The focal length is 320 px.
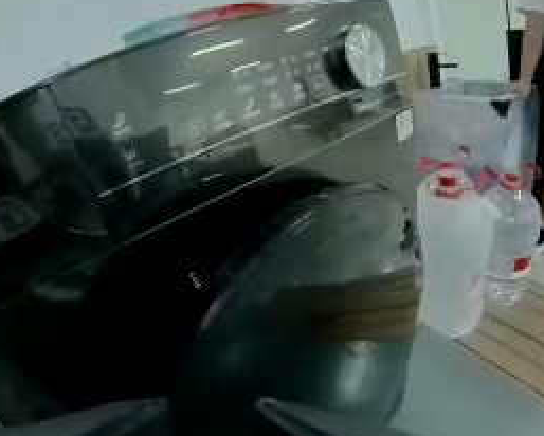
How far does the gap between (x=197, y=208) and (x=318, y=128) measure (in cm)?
14.2

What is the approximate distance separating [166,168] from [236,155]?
0.199ft

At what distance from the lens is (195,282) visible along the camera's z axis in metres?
0.271

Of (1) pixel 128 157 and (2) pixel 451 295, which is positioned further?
(2) pixel 451 295

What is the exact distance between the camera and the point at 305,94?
0.961ft

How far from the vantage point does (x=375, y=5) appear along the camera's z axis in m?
0.336

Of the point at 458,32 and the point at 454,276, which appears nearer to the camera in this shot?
the point at 454,276

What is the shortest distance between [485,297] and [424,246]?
0.500 m

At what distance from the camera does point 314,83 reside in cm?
29.7

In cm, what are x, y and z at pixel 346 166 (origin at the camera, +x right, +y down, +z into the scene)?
(8.0, -5.5, 34.7)

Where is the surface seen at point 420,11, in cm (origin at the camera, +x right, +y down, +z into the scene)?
(78.3, -104.8, 148.8)

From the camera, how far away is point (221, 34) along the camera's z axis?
0.236m

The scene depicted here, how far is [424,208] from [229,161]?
0.780m

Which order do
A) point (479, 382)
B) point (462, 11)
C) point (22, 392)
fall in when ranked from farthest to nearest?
1. point (462, 11)
2. point (479, 382)
3. point (22, 392)

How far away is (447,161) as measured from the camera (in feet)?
4.006

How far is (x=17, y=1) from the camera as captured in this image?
24.01 inches

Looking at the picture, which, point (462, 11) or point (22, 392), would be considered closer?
point (22, 392)

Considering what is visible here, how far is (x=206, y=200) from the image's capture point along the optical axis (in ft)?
0.855

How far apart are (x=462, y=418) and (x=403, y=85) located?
2.831ft

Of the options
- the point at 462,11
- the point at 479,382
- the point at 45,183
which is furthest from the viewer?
the point at 462,11

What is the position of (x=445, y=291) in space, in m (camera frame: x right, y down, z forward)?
(0.518, 0.206, 0.907)

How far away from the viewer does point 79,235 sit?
0.212 meters

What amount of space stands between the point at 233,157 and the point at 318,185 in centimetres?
10.3
